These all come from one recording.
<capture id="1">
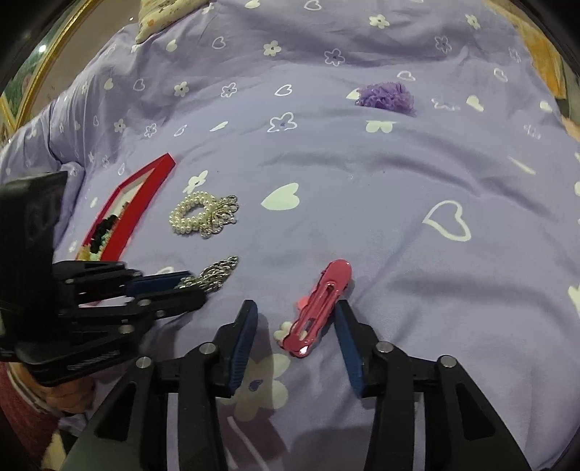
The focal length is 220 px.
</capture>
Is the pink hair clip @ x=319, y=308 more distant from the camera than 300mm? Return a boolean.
false
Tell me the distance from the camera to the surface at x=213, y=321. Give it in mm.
about 138mm
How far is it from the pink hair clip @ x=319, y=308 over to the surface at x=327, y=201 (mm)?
about 92mm
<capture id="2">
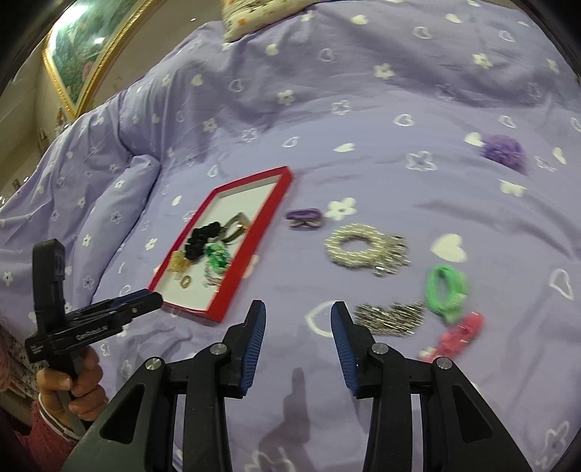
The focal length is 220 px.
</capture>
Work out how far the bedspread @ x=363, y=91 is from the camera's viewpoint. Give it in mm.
about 392mm
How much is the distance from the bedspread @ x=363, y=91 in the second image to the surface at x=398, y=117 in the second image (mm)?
about 112mm
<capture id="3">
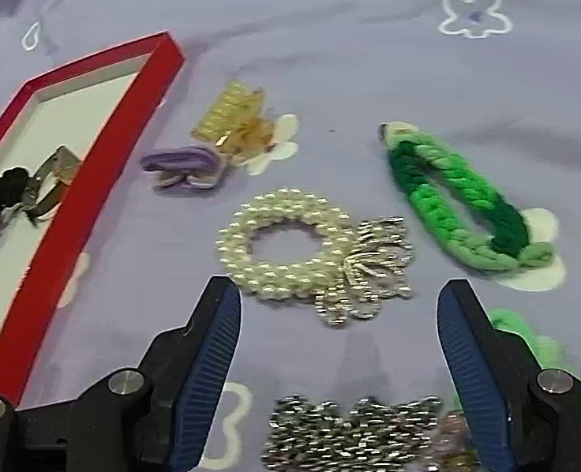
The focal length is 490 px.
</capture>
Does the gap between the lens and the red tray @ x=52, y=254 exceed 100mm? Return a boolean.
true
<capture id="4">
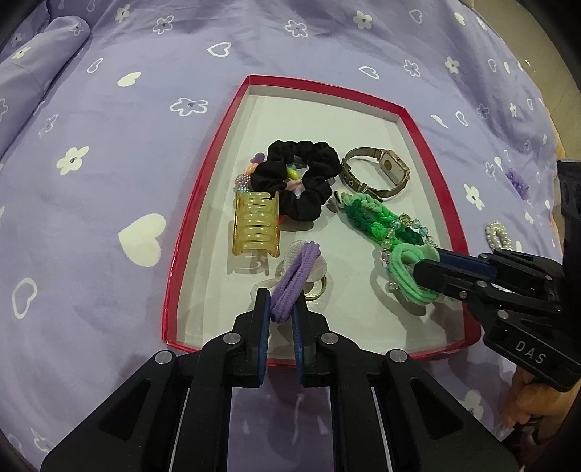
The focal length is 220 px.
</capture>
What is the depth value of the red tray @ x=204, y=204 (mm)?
about 150mm
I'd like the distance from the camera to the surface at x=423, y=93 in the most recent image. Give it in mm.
about 288mm
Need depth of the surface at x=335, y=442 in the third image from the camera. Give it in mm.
about 164mm
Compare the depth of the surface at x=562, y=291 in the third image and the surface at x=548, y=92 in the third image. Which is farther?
the surface at x=548, y=92 in the third image
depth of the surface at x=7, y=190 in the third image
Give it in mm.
about 336mm
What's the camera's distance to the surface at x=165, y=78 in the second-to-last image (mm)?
about 339mm
